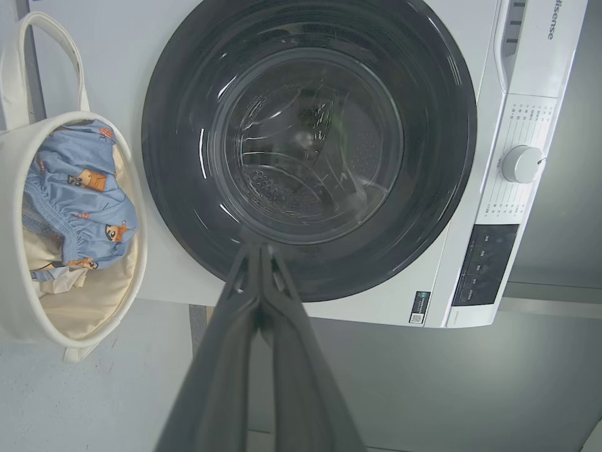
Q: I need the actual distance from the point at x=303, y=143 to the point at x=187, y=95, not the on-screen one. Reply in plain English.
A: I'd say 19.9 centimeters.
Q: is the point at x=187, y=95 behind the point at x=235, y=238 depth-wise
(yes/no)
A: No
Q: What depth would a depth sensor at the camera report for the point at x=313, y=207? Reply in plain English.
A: Its depth is about 53.5 centimeters.
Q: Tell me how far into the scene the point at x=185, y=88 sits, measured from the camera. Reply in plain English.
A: Maybe 43.8 centimeters.
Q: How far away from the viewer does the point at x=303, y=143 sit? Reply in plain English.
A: I'd estimate 52.0 centimeters.
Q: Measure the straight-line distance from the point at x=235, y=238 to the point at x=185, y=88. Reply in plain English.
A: Just about 25.1 centimeters.
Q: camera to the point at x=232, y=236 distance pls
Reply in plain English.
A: Somewhere near 52.2 centimeters.
